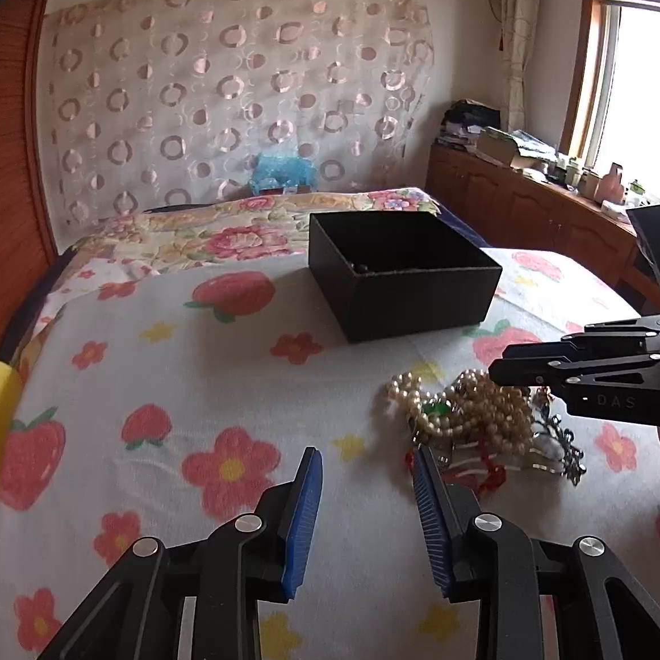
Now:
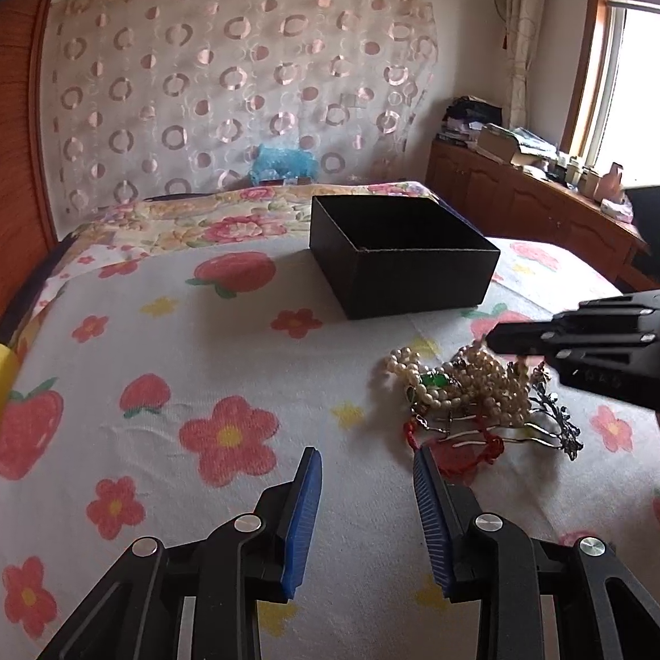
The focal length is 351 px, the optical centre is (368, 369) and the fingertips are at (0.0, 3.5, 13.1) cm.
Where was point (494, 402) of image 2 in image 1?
[496, 429]
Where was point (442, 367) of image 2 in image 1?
[444, 392]
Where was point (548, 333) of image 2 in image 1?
[556, 361]
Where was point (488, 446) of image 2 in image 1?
[491, 476]
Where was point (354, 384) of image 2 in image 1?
[355, 412]
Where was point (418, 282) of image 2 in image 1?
[418, 304]
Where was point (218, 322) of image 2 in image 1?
[217, 348]
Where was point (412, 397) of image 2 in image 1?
[413, 427]
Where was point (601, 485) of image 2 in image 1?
[604, 507]
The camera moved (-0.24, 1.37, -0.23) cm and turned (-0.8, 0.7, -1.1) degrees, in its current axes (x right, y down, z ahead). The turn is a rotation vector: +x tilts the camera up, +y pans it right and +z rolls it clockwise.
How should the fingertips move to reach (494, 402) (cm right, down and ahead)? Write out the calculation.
Match in image 1: (496, 429)
Lens distortion: too large to triangulate
Estimated depth ≈ 19.3 cm
Right of the camera ≈ 7.3 cm
Down from the camera ≈ 1.9 cm
From the fingertips = (right, down, depth) − fingertips = (7.3, 1.9, 19.3) − (0.0, 3.5, 13.1) = (7.3, -1.6, 6.2) cm
Would the fingertips close on that exact spot? no
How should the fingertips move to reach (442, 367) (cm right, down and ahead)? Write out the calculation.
Match in image 1: (444, 392)
Lens distortion: small
Corrected for the turn = (444, 392) rotated by (0.8, -0.7, 1.1) degrees = (439, 388)
Disparity in y = 388 − 367 = 21 px
Pixels from centre = 388 − 369 = 19 px
Depth = (focal length × move down − pixels from centre × move ahead) / disparity = (351 × 1.37 − 19 × (-0.23)) / 21 = (480.87 − (-4.37)) / 21 = 485.24 / 21 = 23.1 cm
Right of the camera = (x − centre x) × depth / focal length = (442 − 368) × 23.1 / 351 = 4.9 cm
Down from the camera = (y − centre y) × depth / focal length = (367 − 369) × 23.1 / 351 = -0.1 cm
From the fingertips = (right, down, depth) − fingertips = (4.9, -0.1, 23.1) − (0.0, 3.5, 13.1) = (4.9, -3.6, 10.0) cm
Would the fingertips close on that exact spot? no
